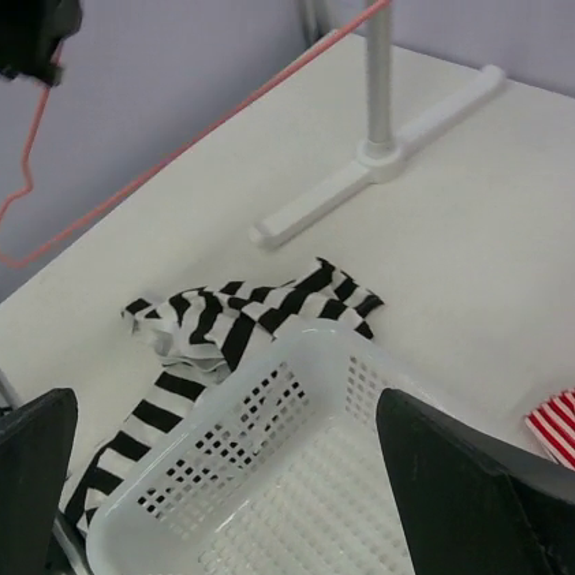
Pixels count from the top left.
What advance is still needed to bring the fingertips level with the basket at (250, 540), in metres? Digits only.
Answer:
0.079
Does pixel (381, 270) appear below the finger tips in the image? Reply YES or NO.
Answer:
NO
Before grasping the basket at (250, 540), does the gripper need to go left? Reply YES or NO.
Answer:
NO
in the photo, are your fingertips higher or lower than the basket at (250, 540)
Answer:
higher
